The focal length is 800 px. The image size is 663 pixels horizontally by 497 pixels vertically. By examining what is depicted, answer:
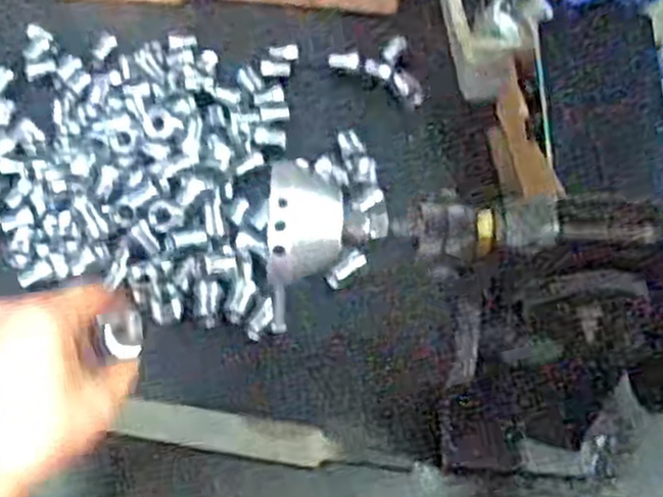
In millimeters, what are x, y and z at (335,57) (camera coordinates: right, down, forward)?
(-2, -152, 666)

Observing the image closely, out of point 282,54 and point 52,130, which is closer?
point 52,130

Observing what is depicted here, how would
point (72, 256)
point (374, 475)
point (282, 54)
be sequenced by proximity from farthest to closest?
point (282, 54) > point (72, 256) > point (374, 475)

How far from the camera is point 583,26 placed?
629 mm

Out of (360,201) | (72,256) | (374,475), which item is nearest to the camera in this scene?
(374,475)

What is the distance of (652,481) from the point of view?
465 mm

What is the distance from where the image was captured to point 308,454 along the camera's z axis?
1.496ft

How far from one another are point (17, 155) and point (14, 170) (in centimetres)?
1.6

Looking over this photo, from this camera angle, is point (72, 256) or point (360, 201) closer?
point (72, 256)

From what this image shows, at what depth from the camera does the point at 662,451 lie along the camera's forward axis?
0.467 m

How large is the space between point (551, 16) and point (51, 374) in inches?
18.16

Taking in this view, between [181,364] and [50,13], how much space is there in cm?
37.5

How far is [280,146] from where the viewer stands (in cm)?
60.0

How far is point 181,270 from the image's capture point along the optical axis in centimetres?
50.9

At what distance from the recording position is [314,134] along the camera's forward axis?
24.10 inches

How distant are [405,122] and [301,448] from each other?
27.7cm

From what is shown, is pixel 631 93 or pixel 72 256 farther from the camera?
pixel 631 93

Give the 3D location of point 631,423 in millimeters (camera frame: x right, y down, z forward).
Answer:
(162, 98, 471)

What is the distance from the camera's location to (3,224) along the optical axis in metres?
0.529

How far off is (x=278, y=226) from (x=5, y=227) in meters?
0.282

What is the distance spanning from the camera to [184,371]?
19.22 inches

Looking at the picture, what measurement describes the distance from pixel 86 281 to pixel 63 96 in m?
0.189

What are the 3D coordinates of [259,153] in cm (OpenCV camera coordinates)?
(-5.5, -6.8, 58.8)
